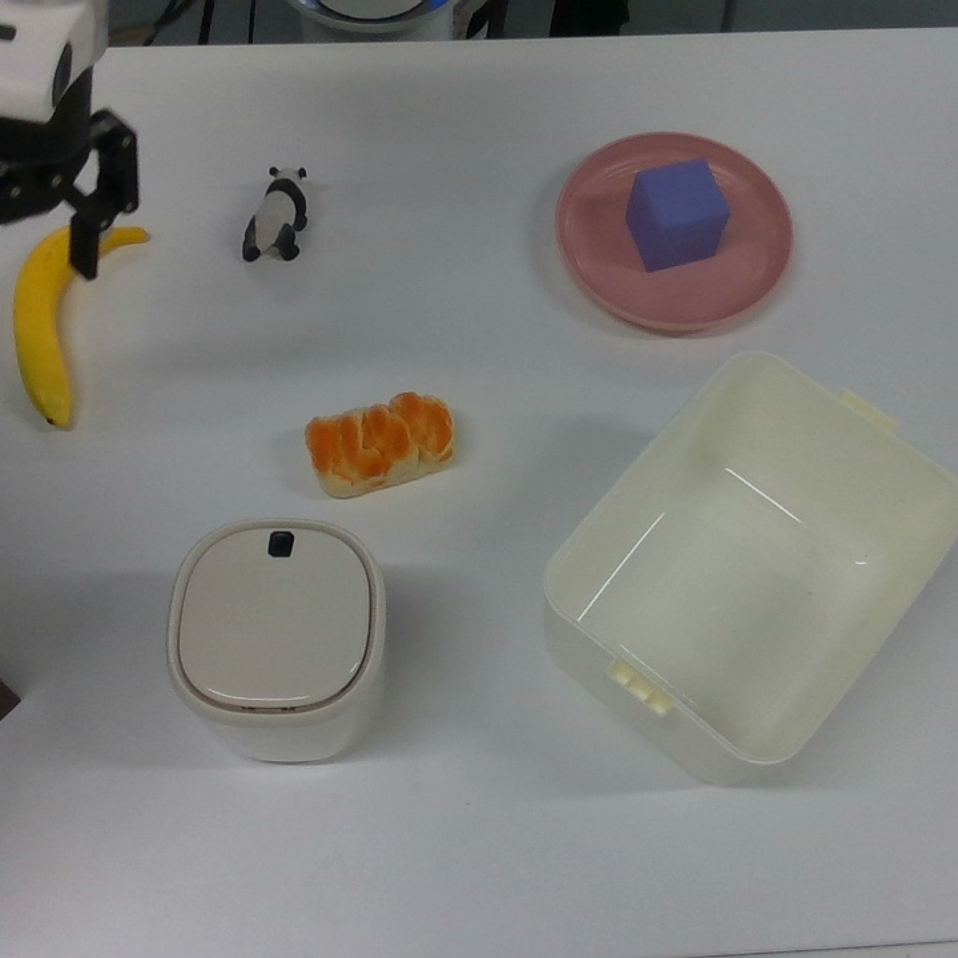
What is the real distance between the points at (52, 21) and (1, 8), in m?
0.02
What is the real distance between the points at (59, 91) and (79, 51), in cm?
2.8
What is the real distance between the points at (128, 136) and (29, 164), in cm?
8.5
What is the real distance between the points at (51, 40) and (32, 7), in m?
0.02
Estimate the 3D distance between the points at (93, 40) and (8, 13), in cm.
5.1
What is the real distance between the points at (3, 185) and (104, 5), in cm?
11.8
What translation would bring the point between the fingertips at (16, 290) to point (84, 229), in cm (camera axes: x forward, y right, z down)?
0.3, 4.1, -3.8
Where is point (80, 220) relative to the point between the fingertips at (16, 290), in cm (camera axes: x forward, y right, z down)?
0.3, 3.8, -4.4
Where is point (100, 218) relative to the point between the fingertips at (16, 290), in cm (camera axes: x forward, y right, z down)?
-0.6, 5.3, -4.3
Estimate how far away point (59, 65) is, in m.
0.55
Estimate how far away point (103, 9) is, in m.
0.59
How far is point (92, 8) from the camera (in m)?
0.58
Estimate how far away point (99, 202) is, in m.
0.72
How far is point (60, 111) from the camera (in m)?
0.61
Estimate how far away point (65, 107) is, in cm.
61.5
